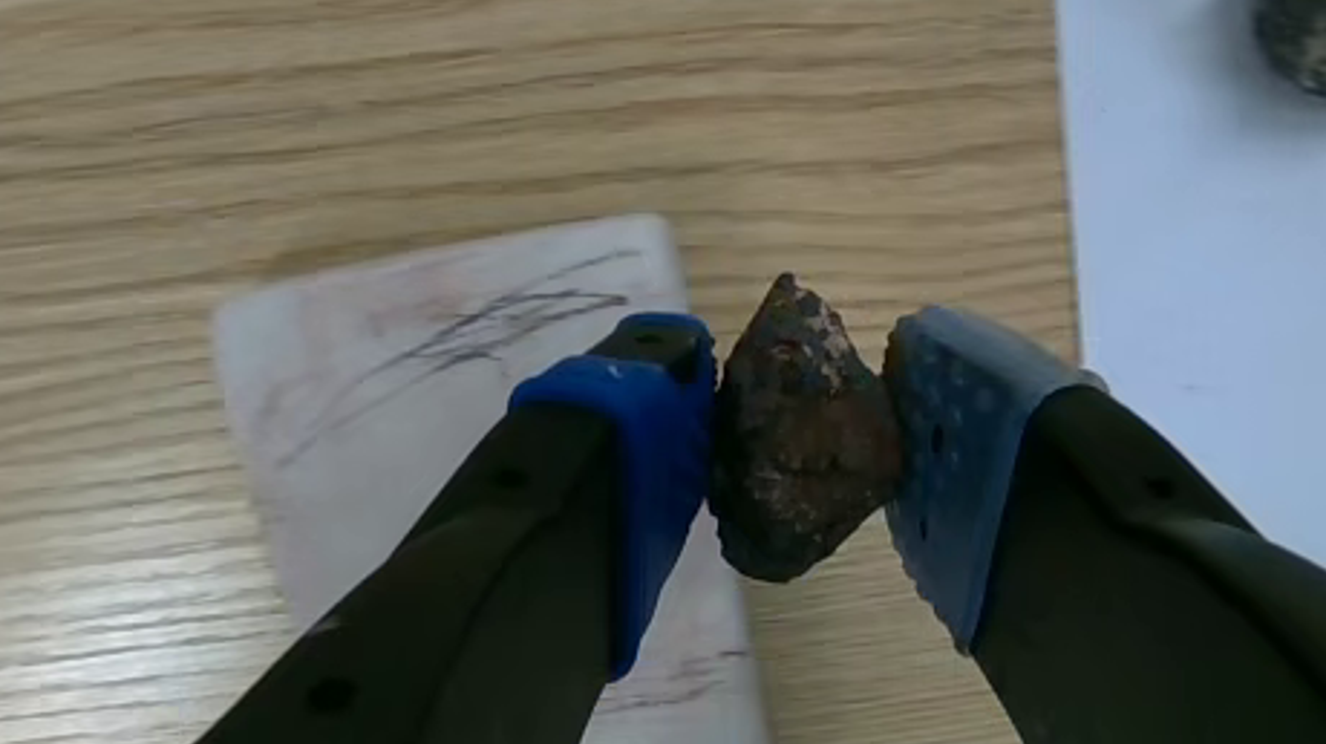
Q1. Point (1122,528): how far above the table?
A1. 2.3 in

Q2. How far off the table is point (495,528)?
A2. 2.5 in

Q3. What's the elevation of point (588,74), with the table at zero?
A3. 0.0 in

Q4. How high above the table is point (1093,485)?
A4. 2.1 in

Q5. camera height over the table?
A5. 6.0 in

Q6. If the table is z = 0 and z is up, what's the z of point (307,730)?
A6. 3.5 in

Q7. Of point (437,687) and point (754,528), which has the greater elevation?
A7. point (437,687)

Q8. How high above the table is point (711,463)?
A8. 0.6 in

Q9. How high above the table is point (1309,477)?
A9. 0.0 in

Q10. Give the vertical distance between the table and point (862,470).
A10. 0.9 in

